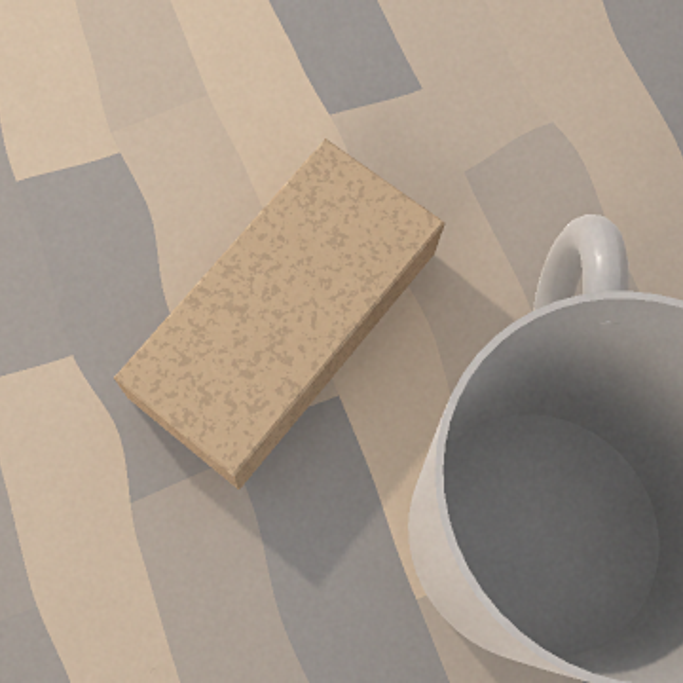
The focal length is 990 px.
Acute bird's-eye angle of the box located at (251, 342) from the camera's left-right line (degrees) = 52°
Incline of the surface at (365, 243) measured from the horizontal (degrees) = 0°
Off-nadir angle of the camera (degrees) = 17°
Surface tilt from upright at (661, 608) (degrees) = 3°
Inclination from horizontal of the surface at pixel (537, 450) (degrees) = 0°
